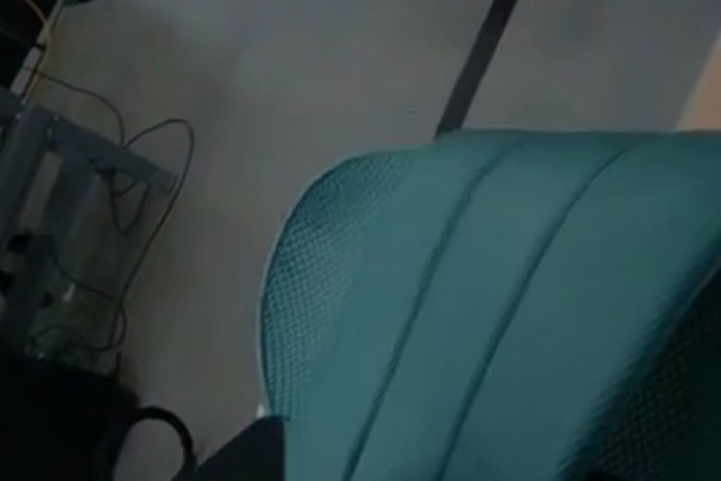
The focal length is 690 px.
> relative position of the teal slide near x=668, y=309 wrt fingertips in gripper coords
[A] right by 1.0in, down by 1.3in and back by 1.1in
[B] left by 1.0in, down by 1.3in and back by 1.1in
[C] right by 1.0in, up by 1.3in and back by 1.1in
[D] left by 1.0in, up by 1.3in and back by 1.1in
C
